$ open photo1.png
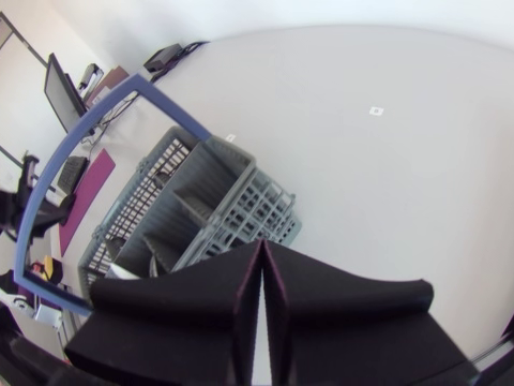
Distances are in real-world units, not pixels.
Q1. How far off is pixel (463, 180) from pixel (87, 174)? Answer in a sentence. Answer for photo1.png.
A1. As the crow flies, pixel (87, 174) to pixel (463, 180) is 1.002 m.

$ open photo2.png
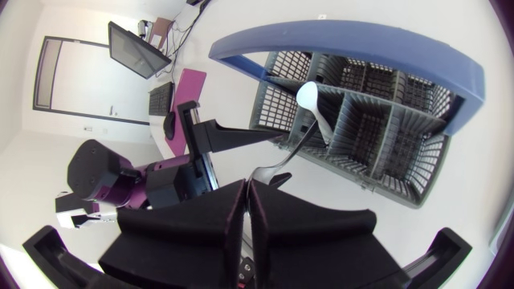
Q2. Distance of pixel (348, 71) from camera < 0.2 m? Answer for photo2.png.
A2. no

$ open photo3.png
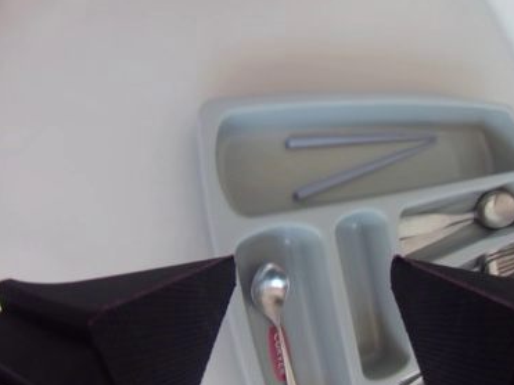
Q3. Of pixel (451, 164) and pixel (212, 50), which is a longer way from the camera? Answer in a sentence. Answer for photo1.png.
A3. Ranking pixel (451, 164) and pixel (212, 50) by depth, the farther comes out as pixel (212, 50).

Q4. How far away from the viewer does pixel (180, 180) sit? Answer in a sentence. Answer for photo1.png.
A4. The camera is separated from pixel (180, 180) by 0.263 m.

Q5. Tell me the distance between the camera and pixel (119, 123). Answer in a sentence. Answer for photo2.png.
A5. Pixel (119, 123) is at a depth of 2.225 m.

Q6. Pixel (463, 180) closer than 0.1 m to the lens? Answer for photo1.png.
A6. no

